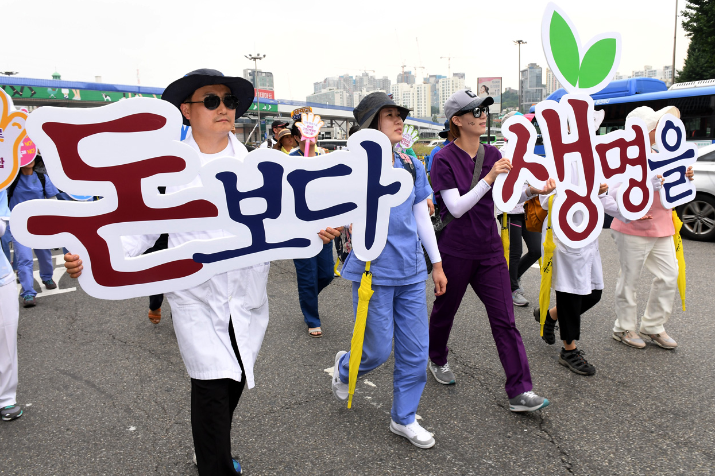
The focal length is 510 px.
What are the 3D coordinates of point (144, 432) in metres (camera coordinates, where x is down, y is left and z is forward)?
(1.06, 1.17, 2.81)

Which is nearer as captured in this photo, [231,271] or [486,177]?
[231,271]

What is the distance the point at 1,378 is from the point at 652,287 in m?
4.37

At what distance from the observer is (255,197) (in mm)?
2106

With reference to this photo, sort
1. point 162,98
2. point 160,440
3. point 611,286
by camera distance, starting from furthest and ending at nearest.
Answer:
point 611,286
point 160,440
point 162,98

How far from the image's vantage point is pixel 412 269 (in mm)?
2610

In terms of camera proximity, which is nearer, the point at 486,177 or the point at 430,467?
the point at 430,467

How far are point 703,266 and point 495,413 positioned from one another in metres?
4.62

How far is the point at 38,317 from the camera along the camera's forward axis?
5.06 meters

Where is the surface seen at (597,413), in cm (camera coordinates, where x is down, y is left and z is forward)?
(98, -135, 288)

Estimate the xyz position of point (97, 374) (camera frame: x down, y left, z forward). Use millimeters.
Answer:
(964, 1832, 3616)

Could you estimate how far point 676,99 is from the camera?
10.8 meters

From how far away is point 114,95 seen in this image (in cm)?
3768

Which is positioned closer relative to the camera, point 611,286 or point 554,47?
point 554,47

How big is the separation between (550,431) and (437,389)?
740 millimetres

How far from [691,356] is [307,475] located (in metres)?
2.83

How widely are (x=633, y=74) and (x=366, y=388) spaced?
224 ft

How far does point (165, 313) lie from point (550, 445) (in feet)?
12.3

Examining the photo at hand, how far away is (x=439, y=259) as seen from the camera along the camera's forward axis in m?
2.77

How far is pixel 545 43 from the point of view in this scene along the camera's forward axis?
300cm

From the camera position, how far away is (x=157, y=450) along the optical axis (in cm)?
263

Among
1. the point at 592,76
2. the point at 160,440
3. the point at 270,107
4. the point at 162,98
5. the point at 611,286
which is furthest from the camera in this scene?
the point at 270,107

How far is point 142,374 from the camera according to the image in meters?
3.58
